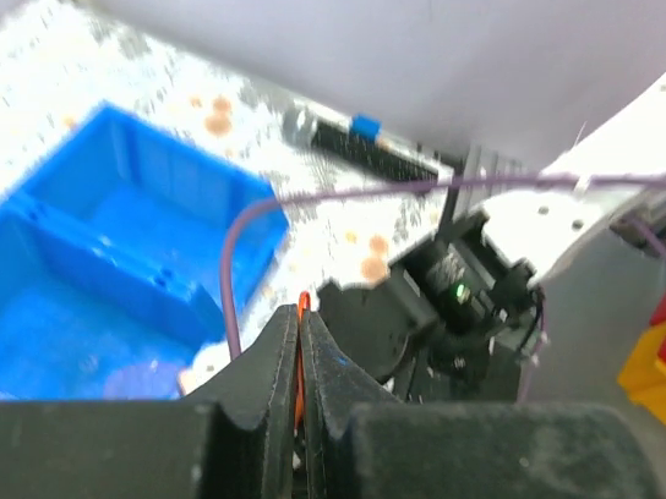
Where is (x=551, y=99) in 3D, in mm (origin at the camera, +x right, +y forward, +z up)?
(302, 685, 207)

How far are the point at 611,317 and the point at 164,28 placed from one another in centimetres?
80.7

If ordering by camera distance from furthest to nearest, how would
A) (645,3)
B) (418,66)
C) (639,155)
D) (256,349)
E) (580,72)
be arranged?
(418,66) → (580,72) → (645,3) → (639,155) → (256,349)

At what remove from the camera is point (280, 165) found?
0.67 metres

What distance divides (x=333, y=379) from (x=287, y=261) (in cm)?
51.0

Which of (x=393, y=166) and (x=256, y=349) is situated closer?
(x=256, y=349)

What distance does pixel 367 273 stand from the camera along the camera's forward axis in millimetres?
615

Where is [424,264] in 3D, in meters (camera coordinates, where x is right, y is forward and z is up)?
(0.064, 0.346, -0.011)

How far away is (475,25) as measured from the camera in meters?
0.63

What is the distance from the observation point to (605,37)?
23.51 inches

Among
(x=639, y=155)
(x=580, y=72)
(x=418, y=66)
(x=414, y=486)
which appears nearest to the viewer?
(x=414, y=486)

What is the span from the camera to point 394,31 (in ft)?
2.18

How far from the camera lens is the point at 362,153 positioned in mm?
683

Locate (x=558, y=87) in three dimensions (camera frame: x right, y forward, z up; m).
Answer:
(0.303, 0.667, 0.218)

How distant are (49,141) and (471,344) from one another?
56.6cm

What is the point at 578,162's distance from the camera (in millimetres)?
312

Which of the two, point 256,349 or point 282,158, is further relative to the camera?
point 282,158

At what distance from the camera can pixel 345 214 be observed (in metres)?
0.65

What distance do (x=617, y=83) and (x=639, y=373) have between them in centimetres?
36.7

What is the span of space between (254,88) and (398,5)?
241mm

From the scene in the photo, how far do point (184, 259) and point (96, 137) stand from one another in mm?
164

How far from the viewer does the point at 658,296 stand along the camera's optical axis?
72.3 centimetres

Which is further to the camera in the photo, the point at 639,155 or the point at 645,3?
the point at 645,3
